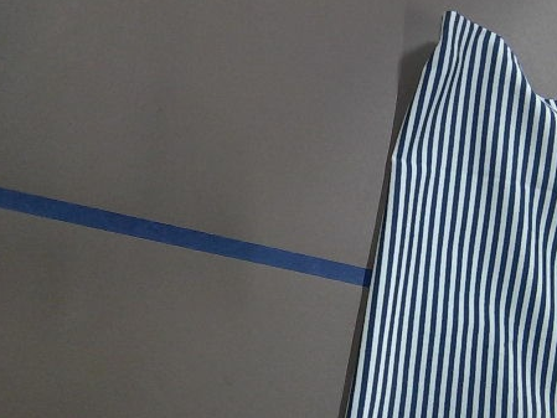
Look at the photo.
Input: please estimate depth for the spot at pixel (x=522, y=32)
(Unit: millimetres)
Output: 363
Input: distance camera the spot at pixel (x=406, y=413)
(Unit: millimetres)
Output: 293
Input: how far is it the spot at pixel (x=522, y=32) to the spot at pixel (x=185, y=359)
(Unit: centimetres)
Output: 28.5
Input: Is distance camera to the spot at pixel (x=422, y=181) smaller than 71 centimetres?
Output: Yep.
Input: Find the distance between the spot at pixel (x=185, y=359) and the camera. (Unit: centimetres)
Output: 28.7
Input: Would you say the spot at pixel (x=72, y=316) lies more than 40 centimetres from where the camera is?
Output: Nope.
